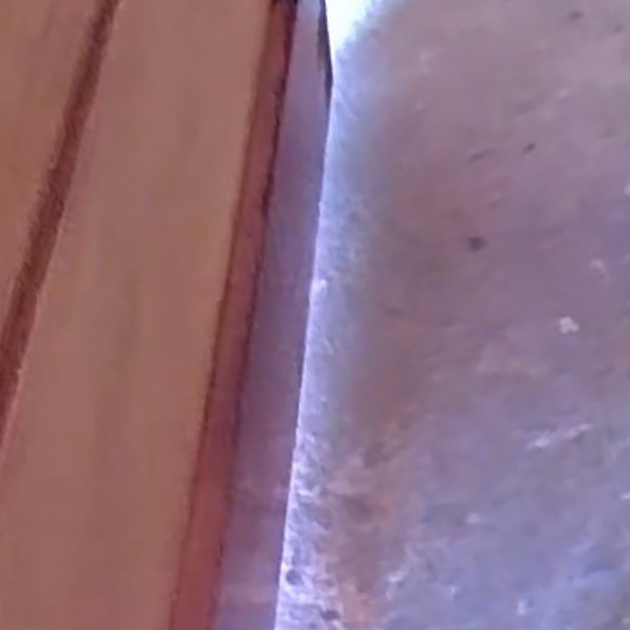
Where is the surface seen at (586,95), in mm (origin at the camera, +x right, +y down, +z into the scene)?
(225, -181, 941)

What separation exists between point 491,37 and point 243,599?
549 mm

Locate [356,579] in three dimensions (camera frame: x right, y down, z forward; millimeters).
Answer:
(26, 164, 690)

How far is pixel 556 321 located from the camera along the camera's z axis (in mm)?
791

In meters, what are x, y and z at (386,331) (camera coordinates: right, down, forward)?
(0.051, 0.012, 0.809)

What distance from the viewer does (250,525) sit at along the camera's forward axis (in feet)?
2.383

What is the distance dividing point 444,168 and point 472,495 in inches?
11.84

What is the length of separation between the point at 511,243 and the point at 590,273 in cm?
6.4

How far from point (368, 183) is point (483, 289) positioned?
0.135 metres

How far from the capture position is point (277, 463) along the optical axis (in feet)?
2.467

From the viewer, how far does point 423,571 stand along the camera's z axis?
2.259ft

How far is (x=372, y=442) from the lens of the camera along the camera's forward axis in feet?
2.448

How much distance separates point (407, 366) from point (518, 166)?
0.224 metres

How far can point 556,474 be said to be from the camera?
71.9 centimetres

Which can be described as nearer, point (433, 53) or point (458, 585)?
point (458, 585)

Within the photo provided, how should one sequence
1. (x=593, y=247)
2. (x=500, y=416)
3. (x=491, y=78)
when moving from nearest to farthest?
1. (x=500, y=416)
2. (x=593, y=247)
3. (x=491, y=78)

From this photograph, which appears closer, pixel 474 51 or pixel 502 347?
pixel 502 347

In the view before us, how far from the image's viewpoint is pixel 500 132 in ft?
3.041

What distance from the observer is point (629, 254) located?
2.747ft

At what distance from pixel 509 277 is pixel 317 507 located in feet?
0.785

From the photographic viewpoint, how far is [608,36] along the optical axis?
99.5cm

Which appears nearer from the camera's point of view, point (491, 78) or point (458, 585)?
point (458, 585)

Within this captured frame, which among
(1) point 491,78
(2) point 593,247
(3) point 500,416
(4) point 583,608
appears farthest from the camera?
(1) point 491,78
